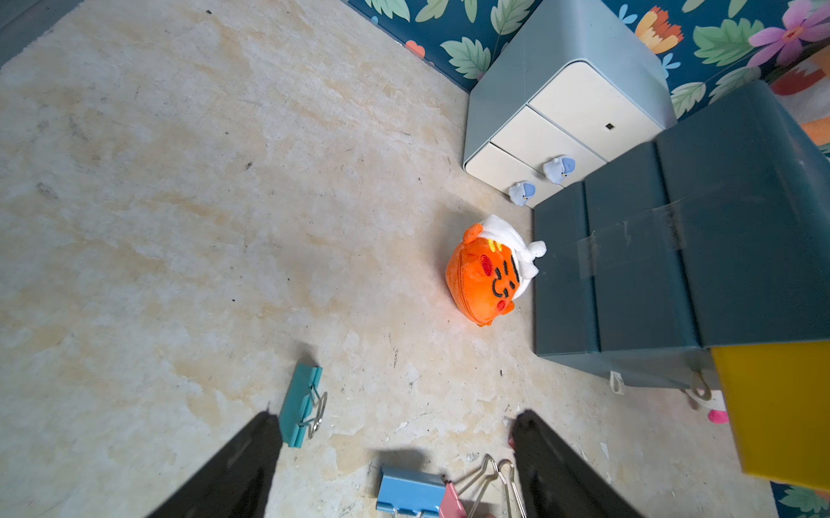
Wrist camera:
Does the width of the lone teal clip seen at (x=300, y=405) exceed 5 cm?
no
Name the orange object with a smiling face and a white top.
a small plush toy
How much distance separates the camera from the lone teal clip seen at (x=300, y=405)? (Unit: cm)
about 21.2 cm
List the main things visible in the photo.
plush toy, binder clips, small white-fronted drawers, dark blue-green container, yellow panel, floral backdrop, gripper fingers
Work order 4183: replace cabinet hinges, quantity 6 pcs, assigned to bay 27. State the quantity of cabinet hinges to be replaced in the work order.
The work order calls for 6 pcs of cabinet hinges.
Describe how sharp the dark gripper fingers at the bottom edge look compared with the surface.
The gripper fingers look blurry, while the surface is fairly sharp.
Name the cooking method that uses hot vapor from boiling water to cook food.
steaming
